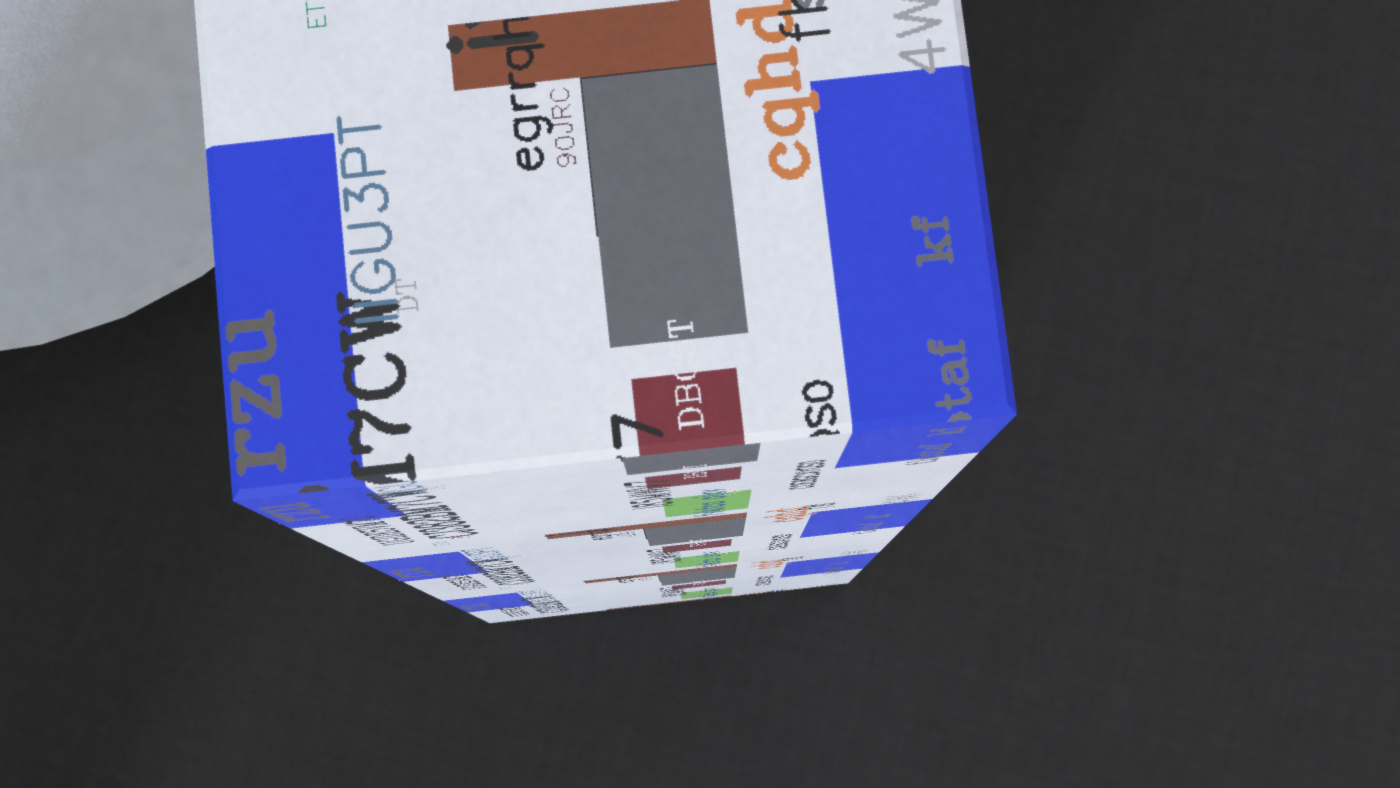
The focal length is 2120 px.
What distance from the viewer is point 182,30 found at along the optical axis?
16.00 inches

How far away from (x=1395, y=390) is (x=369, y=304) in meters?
0.270

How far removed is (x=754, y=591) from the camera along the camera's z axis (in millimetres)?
386

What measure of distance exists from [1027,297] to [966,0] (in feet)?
0.196

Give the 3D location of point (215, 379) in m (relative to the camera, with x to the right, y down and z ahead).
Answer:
(-0.091, -0.003, 0.400)

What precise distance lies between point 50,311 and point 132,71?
0.178 feet

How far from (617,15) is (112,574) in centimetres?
24.3

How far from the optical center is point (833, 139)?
18.3cm

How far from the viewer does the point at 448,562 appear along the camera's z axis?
25.9 centimetres

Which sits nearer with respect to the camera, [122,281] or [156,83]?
[122,281]

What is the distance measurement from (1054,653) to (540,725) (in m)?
0.096

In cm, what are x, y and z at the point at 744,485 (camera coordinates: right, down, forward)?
(0.4, 0.9, 21.1)

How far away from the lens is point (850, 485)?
22.2 centimetres

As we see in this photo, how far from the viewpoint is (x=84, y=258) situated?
15.22 inches

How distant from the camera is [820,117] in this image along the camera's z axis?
0.183m

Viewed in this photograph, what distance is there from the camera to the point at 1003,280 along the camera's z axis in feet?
1.321

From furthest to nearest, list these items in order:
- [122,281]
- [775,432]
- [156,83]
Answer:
[156,83] > [122,281] > [775,432]

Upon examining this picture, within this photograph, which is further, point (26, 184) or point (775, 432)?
point (26, 184)

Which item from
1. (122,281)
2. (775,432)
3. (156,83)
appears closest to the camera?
(775,432)

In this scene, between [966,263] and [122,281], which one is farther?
[122,281]

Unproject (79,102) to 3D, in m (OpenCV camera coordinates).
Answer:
(-0.118, -0.056, 0.404)

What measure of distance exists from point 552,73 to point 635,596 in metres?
0.189

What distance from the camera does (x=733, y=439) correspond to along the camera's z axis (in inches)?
7.05
